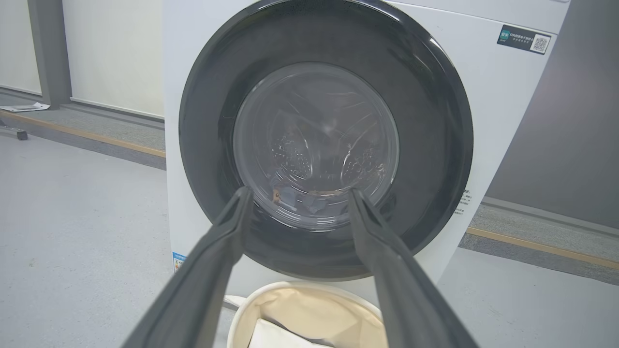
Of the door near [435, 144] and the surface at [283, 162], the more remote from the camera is the surface at [283, 162].
